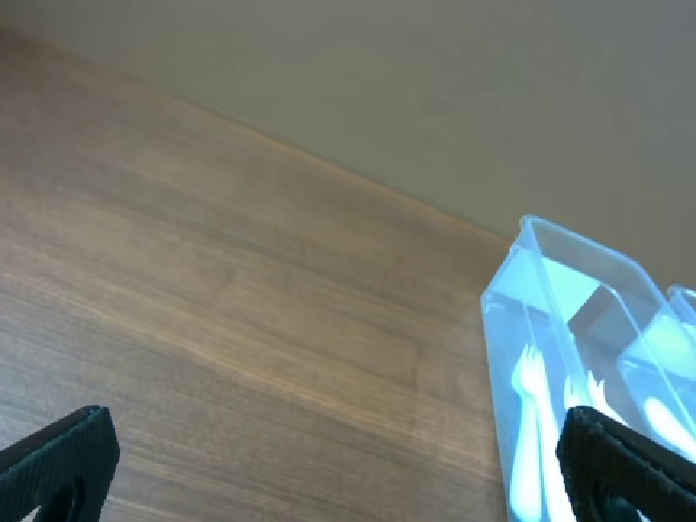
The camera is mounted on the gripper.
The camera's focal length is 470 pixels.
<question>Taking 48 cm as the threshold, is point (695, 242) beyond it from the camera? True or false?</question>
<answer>True.</answer>
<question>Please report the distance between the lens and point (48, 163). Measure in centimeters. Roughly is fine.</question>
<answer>About 40 cm.</answer>
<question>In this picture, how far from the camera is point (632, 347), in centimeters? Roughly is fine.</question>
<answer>About 45 cm.</answer>
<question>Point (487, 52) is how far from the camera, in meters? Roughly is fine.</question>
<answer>About 0.53 m.</answer>
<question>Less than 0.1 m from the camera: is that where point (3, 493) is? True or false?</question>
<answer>True.</answer>
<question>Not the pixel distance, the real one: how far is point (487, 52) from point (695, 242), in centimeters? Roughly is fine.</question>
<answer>About 37 cm.</answer>
